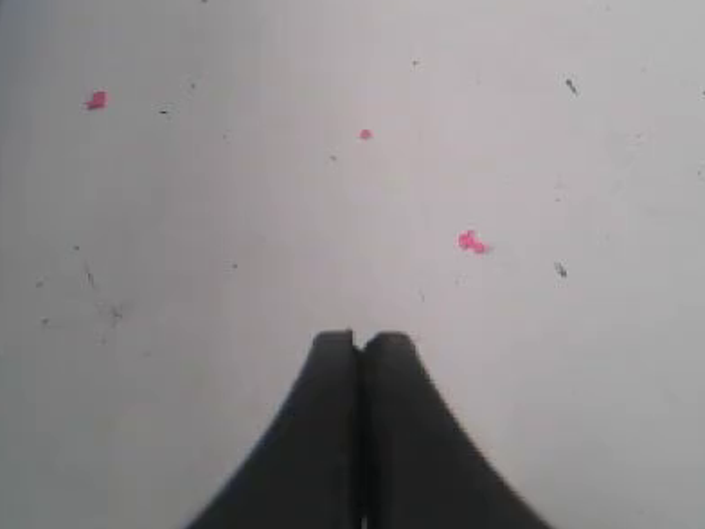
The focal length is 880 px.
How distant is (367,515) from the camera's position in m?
0.097

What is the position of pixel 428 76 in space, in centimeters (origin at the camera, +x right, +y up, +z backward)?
(2.6, 6.4, -29.5)

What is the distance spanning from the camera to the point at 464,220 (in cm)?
26.0

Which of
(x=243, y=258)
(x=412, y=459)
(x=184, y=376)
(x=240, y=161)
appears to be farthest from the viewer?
(x=240, y=161)

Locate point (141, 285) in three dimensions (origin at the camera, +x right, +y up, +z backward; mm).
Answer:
(-60, -6, -252)

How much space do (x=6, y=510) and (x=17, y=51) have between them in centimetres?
16.8

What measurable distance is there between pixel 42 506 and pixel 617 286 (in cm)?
15.6

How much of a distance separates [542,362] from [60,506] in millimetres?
123

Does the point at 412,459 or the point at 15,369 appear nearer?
the point at 412,459

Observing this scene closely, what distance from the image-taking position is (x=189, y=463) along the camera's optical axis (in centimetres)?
22.2

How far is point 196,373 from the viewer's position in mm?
236

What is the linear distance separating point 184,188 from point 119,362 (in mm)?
60

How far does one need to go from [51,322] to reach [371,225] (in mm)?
93

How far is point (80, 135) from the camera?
28.7 cm

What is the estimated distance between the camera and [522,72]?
0.294 meters

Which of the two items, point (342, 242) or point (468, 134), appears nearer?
point (342, 242)

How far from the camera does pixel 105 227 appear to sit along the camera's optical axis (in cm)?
26.4

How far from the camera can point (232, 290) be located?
0.249m

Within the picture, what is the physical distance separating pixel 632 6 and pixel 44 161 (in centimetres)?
20.9

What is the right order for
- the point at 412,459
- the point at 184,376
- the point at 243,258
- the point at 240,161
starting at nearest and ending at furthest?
1. the point at 412,459
2. the point at 184,376
3. the point at 243,258
4. the point at 240,161

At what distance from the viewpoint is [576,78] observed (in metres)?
0.291

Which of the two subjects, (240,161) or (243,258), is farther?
(240,161)

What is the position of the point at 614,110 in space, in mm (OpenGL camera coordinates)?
(84, 49, -282)
